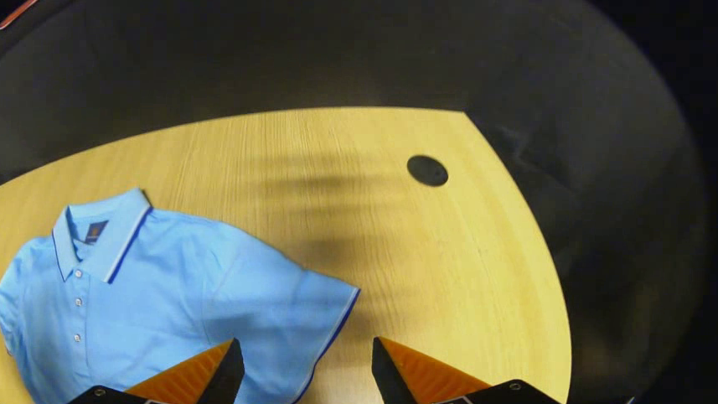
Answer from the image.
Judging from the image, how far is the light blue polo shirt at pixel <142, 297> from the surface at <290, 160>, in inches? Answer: 8.9 inches
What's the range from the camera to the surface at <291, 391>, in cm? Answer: 15.7 centimeters
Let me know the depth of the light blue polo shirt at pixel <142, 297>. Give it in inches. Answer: 6.6 inches
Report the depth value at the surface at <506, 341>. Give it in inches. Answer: 8.1 inches
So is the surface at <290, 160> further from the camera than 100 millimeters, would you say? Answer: yep
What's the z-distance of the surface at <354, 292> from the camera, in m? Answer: 0.217 meters
